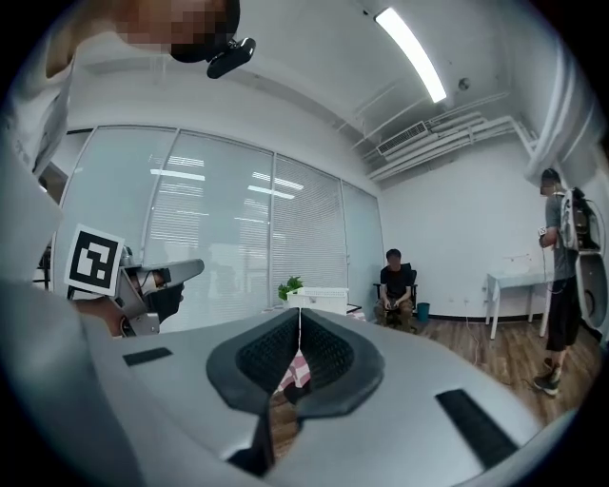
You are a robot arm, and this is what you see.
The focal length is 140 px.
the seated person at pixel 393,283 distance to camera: 180.1 cm
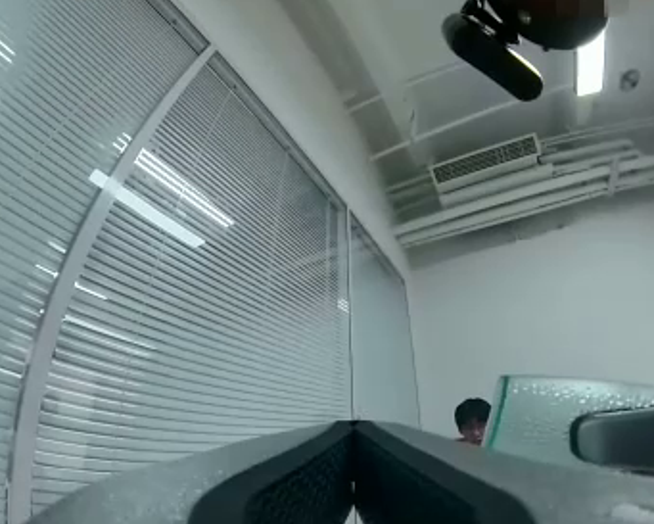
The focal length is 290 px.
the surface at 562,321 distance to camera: 179.1 cm
